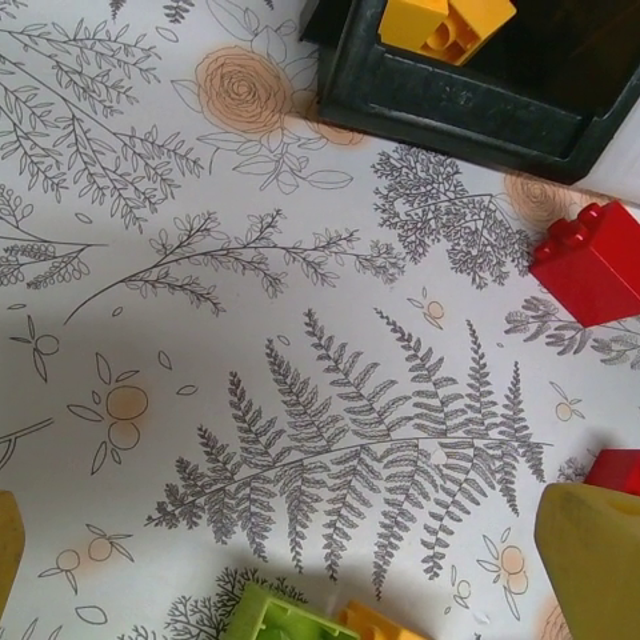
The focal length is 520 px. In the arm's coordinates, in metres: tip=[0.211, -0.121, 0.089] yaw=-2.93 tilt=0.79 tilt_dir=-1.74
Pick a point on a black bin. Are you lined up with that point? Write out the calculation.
Black bin: at (451, 100)
Going straight down, the gripper lands at: (190, 492)
Gap right in the image ~ 0.084 m
Gap up in the image ~ 0.134 m
Image right, in the arm's axes = (cos(yaw), sin(yaw)) = (cos(-2.93), sin(-2.93)) = (-0.978, -0.210)
Image up, in the arm's axes = (-sin(yaw), cos(yaw)) = (0.210, -0.978)
Move = gap right * image right + gap up * image up = 0.084 * (-0.978, -0.210) + 0.134 * (0.210, -0.978) = (-0.054, -0.149) m
Target = tip + move = (0.211, -0.121) + (-0.054, -0.149) = (0.157, -0.270) m
Distance to move = sqrt((-0.054)**2 + (-0.149)**2) = 0.158 m
Lined up (within 0.02 m)? 0.158 >= 0.02, so no
